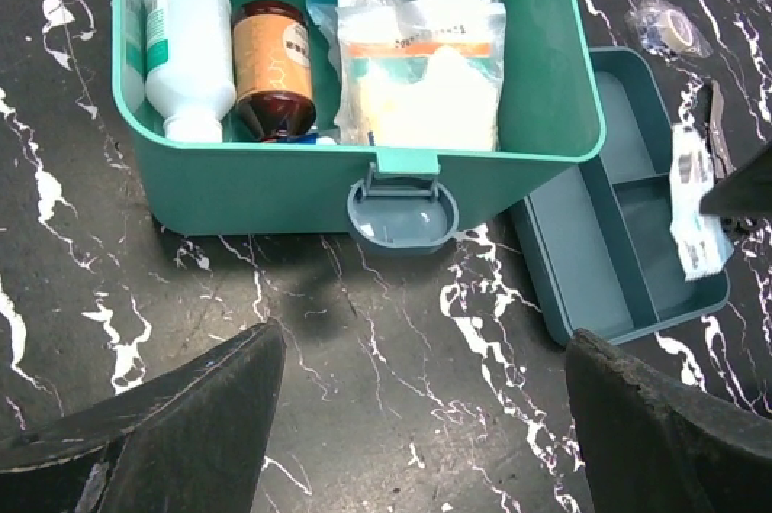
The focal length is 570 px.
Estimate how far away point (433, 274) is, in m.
0.364
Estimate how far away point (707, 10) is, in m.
0.541
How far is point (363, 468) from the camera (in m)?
0.318
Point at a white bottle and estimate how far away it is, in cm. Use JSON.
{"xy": [192, 83], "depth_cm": 29.1}
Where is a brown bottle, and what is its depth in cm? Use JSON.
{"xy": [274, 106], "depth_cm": 30.7}
